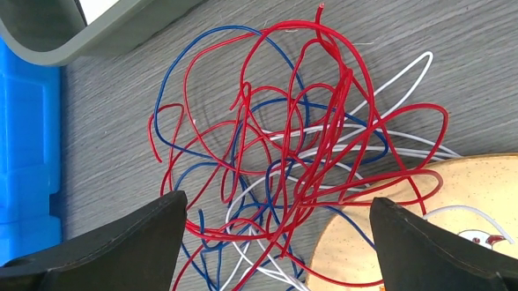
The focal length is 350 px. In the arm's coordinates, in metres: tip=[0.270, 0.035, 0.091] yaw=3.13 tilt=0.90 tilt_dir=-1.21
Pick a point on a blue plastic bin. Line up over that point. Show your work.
Blue plastic bin: pixel (30, 87)
Going straight down, the gripper lands at: (327, 184)
Error right in the image ≈ -0.230 m
Error up in the image ≈ 0.067 m
Image right, in the arm's axes = (cos(yaw), sin(yaw)) = (cos(3.13), sin(3.13)) = (-1.000, 0.012)
Image up, in the arm's axes = (-sin(yaw), cos(yaw)) = (-0.012, -1.000)
Move = error right × image right + error up × image up = -0.230 × (-1.000, 0.012) + 0.067 × (-0.012, -1.000) = (0.229, -0.070) m
New position = tip + move = (0.270, 0.035) + (0.229, -0.070) = (0.499, -0.035) m
Length of the move = √(0.229² + (-0.070)²) = 0.239 m
Lined up to begin with (within 0.02 m)? 0.239 ≥ 0.02, so no
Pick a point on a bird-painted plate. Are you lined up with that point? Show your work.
Bird-painted plate: pixel (517, 189)
Going straight down, the gripper lands at: (327, 184)
Error right in the image ≈ 0.098 m
Error up in the image ≈ 0.006 m
Image right, in the arm's axes = (cos(yaw), sin(yaw)) = (cos(3.13), sin(3.13)) = (-1.000, 0.012)
Image up, in the arm's axes = (-sin(yaw), cos(yaw)) = (-0.012, -1.000)
Move = error right × image right + error up × image up = 0.098 × (-1.000, 0.012) + 0.006 × (-0.012, -1.000) = (-0.098, -0.005) m
New position = tip + move = (0.270, 0.035) + (-0.098, -0.005) = (0.172, 0.030) m
Length of the move = √((-0.098)² + (-0.005)²) = 0.098 m
Lined up (within 0.02 m)? 0.098 ≥ 0.02, so no
